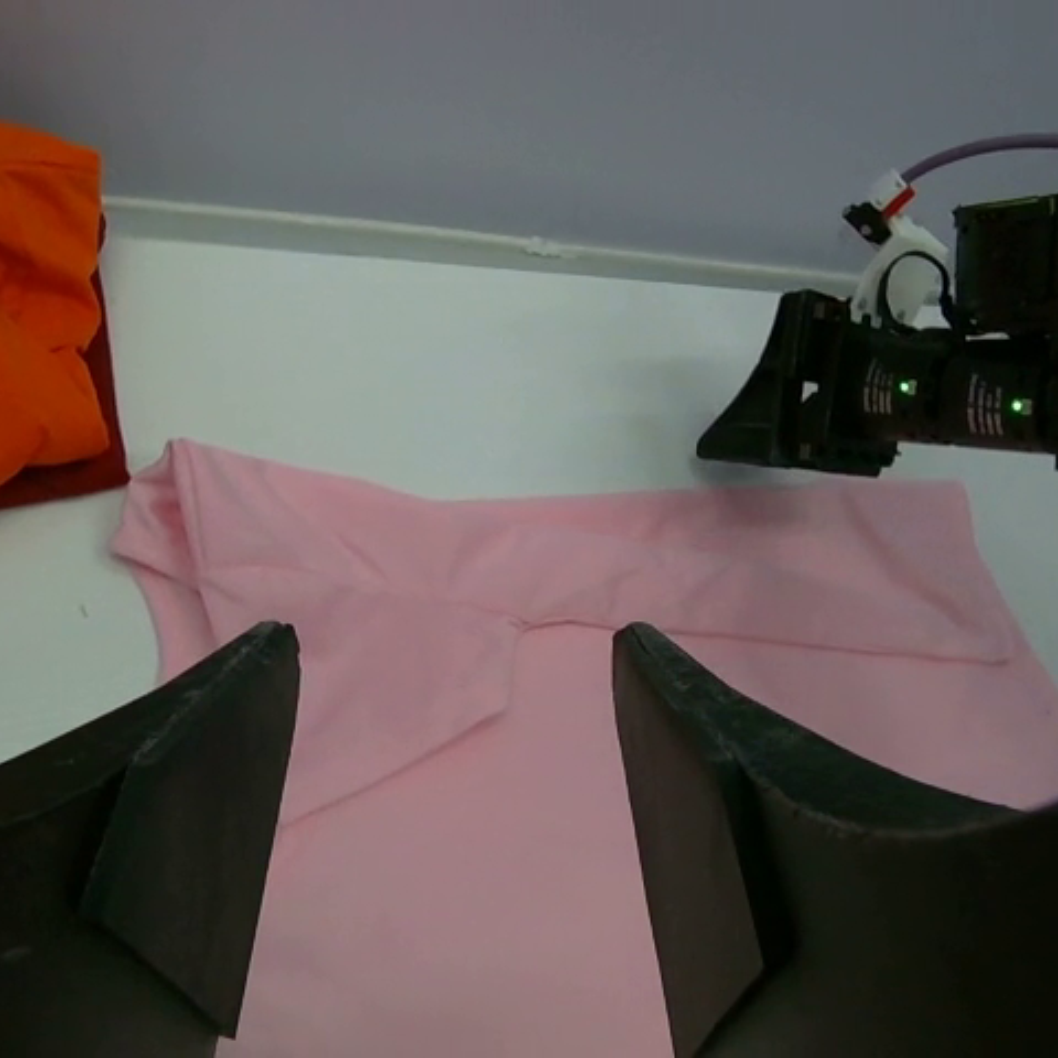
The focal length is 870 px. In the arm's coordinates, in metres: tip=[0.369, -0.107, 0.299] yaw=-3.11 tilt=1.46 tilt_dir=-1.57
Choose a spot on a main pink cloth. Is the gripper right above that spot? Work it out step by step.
Main pink cloth: pixel (457, 902)
Where the gripper would land: (276, 904)
Offset right in the picture ≈ 0.082 m
Offset up in the picture ≈ 0.005 m
Picture right, in the arm's axes = (cos(yaw), sin(yaw)) = (cos(-3.11), sin(-3.11)) = (-1.000, -0.032)
Picture up, in the arm's axes = (-sin(yaw), cos(yaw)) = (0.032, -1.000)
Move = offset right * picture right + offset up * picture up = 0.082 * (-1.000, -0.032) + 0.005 * (0.032, -1.000) = (-0.082, -0.008) m
Target = tip + move = (0.369, -0.107) + (-0.082, -0.008) = (0.287, -0.115) m
Length of the move = sqrt((-0.082)^2 + (-0.008)^2) = 0.082 m
Lined up (within 0.02 m)? 0.082 >= 0.02, so no
